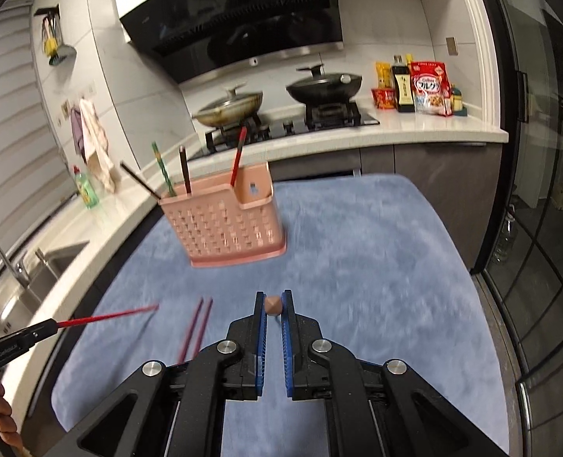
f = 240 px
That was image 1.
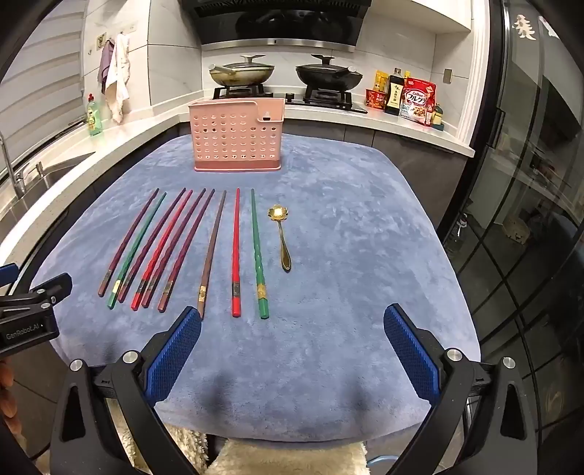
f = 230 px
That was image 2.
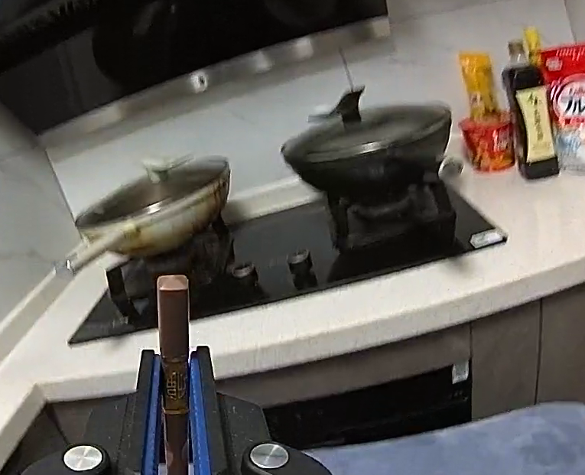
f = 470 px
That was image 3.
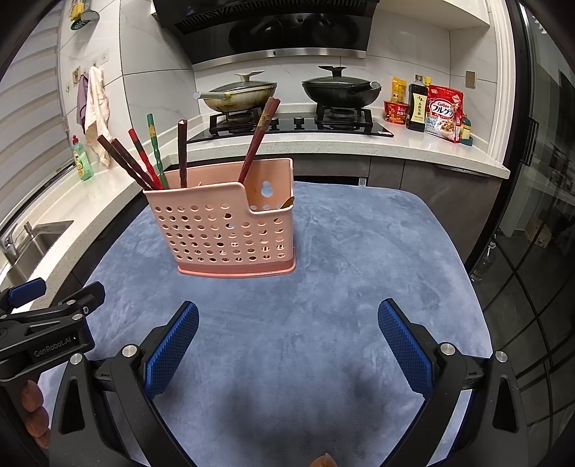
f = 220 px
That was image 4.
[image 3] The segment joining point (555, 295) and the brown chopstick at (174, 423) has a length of 67 cm.
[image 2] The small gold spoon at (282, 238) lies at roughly 30 cm from the camera.
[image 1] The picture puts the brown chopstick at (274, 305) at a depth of 12 cm.
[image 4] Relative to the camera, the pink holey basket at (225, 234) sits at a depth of 26 cm.
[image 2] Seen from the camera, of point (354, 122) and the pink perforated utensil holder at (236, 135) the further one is point (354, 122).
